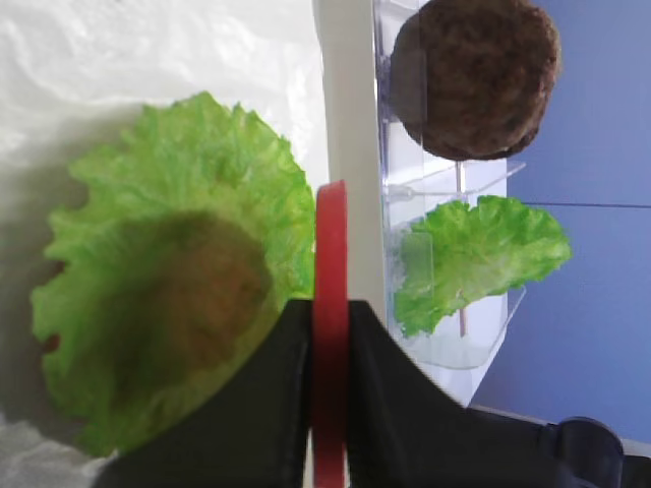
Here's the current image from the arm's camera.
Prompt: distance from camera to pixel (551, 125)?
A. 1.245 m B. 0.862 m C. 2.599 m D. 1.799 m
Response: B.

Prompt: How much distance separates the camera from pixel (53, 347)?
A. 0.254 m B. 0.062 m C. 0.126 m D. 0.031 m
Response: C.

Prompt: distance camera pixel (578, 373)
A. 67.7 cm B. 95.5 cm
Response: B.

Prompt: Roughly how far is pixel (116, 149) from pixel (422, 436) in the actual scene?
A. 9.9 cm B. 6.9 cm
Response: A.

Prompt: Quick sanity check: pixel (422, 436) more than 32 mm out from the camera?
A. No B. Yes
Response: B.

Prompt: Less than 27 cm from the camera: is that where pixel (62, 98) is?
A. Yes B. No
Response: A.

